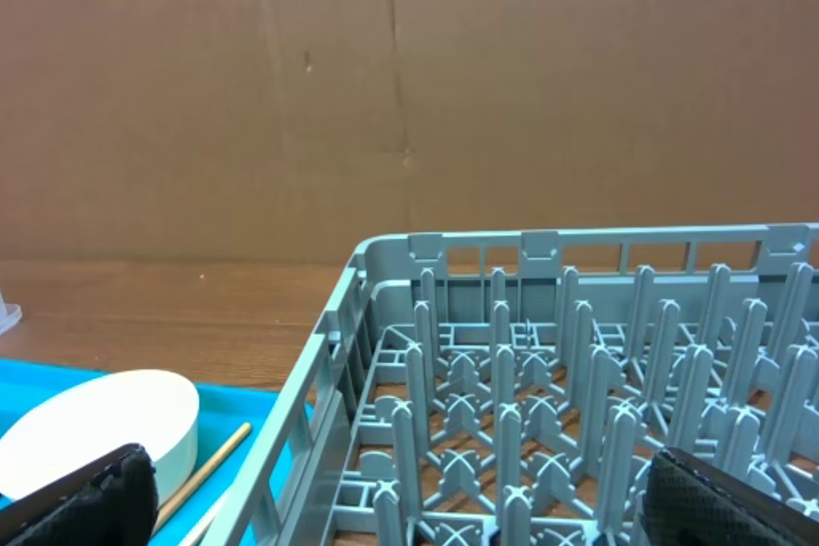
Along the viewing direction, how far away is the white plate at (128, 406) in cm? Round it. Spell it out. Answer: thirty-five centimetres
Operator question: is the white plate at (128, 406) to the gripper's left in this view? True or false? Answer: true
The grey dish rack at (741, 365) — how far ahead of the fingertips along the approach axis in cm? Round it. Spell it out. Answer: twenty-one centimetres
